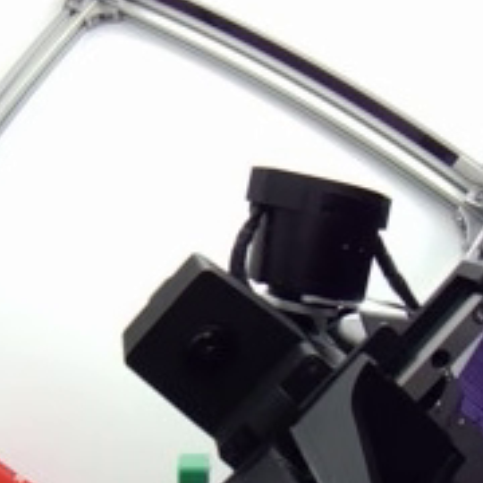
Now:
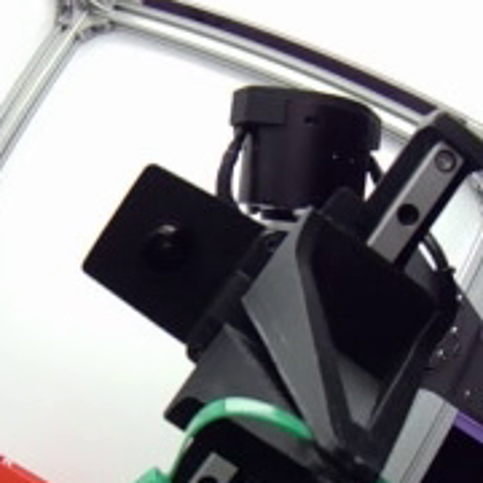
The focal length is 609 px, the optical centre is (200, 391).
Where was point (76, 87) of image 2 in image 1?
[78, 73]
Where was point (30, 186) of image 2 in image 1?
[19, 167]
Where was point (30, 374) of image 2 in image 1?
out of view
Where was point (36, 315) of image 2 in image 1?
[10, 297]
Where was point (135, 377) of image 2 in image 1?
[103, 369]
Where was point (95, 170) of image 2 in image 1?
[85, 159]
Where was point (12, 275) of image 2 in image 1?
out of view
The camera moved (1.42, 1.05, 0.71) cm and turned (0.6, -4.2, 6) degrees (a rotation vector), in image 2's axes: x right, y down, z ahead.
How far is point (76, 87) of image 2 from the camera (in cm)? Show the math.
Match in image 1: (78, 73)
Lens distortion: too large to triangulate
Estimated depth ~ 85.9 cm
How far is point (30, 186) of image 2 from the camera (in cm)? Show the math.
Match in image 1: (19, 167)
Lens distortion: too large to triangulate
Estimated depth ~ 86.8 cm
